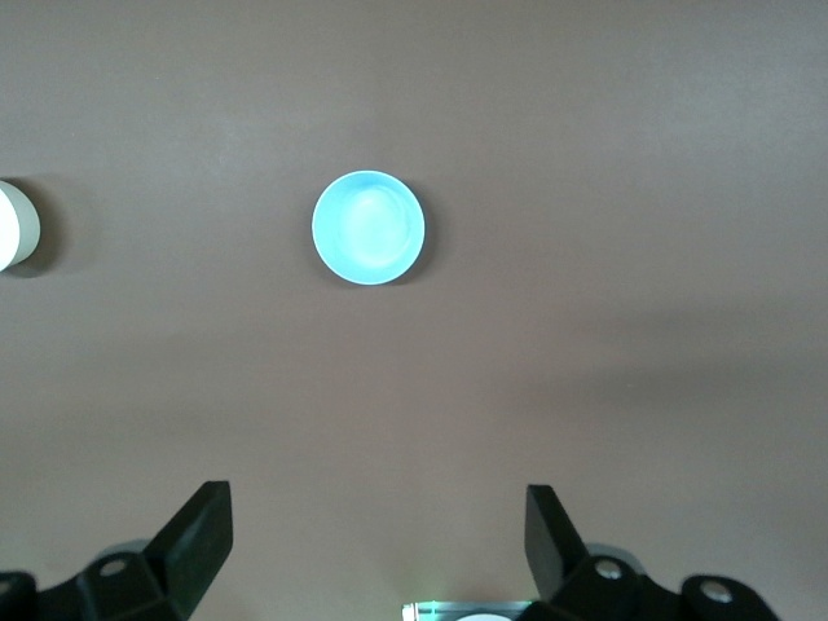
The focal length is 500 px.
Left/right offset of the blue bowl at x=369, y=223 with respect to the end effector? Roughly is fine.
Left by 39 mm.
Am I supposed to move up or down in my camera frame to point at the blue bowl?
Up.
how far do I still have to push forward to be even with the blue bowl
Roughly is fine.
420 mm.
